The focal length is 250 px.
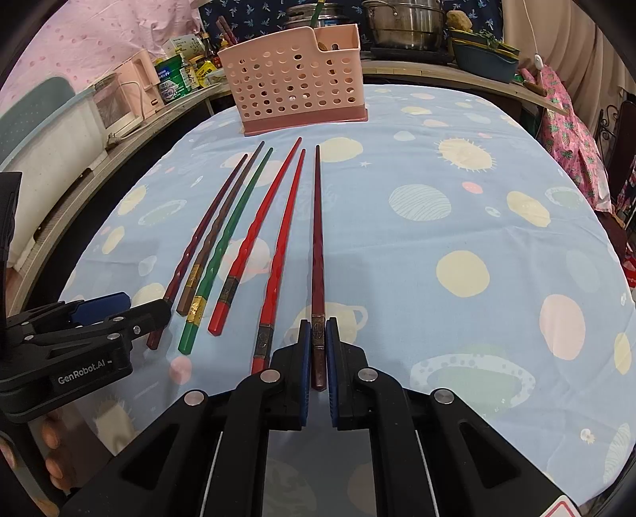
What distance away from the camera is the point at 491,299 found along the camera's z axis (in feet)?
0.385

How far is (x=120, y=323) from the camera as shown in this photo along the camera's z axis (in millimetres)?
97

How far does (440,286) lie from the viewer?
130 mm

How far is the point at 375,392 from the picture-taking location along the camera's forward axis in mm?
64

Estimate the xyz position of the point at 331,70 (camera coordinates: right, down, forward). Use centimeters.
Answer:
(1.5, -24.4, 23.5)

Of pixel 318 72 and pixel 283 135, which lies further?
pixel 283 135

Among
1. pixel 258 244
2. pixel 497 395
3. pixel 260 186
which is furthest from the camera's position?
pixel 260 186

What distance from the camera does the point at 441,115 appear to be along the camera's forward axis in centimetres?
27.8

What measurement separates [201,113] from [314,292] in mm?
725

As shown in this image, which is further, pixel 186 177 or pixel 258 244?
pixel 186 177

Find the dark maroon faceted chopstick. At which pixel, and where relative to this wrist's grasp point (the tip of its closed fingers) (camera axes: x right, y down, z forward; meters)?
(318,255), offset (-0.002, -0.044, 0.028)

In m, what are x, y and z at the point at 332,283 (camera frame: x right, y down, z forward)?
(0.008, 0.010, 0.145)

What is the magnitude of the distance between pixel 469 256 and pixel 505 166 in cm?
15.1

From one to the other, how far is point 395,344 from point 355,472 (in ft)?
0.221

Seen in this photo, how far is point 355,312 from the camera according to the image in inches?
5.19

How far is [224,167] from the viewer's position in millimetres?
266

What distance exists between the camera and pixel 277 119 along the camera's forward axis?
11.73 inches

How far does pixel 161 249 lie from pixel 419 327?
0.222m
